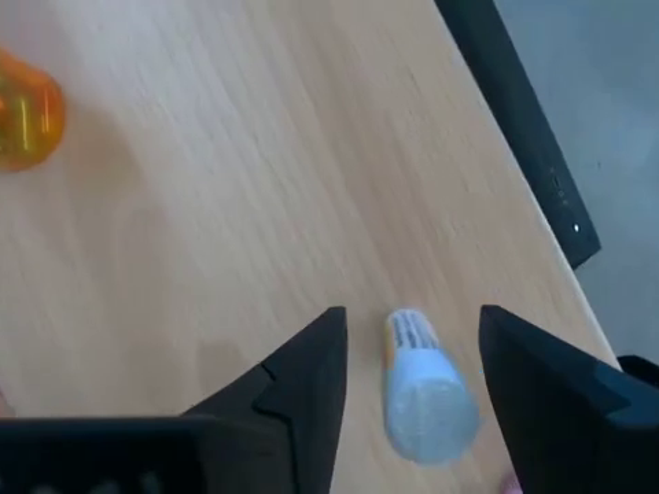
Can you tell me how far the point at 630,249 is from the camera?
42.54 inches

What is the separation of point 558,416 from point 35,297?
170 millimetres

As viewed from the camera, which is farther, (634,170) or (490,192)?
(634,170)

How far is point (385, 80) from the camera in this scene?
0.503ft

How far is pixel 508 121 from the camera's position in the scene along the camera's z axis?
664 millimetres

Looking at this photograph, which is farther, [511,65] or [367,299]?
[511,65]

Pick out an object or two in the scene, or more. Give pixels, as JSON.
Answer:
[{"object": "small vial", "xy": [419, 391]}]

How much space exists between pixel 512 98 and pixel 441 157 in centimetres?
59.9

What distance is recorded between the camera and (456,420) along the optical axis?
0.294 feet

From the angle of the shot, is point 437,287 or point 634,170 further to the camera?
point 634,170

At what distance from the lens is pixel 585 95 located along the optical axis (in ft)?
3.541

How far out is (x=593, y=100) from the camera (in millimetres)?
1078

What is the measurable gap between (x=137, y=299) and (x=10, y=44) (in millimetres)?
99

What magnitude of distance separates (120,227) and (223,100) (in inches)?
2.23

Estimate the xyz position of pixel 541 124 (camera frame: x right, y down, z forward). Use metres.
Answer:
(0.332, -0.193, 0.665)

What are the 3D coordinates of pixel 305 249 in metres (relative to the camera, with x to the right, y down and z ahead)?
(-0.008, 0.001, 0.157)

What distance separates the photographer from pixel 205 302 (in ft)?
0.528

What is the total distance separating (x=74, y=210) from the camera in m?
0.164
